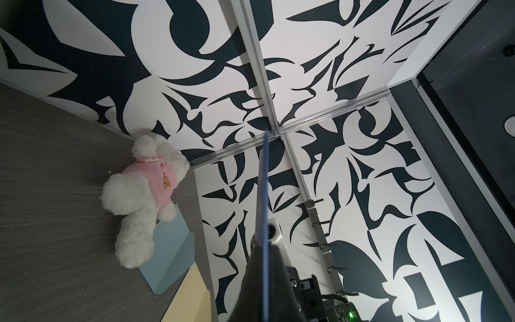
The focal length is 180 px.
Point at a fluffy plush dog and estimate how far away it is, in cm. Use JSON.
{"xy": [136, 192], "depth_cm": 31.1}
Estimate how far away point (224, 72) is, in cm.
45.6
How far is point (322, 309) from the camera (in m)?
0.19
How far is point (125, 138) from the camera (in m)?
0.50
